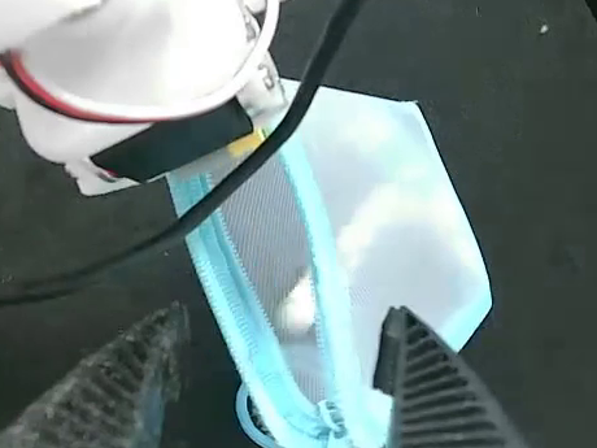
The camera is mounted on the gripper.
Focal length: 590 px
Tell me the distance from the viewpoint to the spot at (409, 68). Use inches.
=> roughly 15.1 in
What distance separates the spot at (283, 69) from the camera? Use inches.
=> roughly 14.0 in
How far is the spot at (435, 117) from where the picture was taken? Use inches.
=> roughly 15.0 in
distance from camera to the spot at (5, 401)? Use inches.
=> roughly 9.6 in
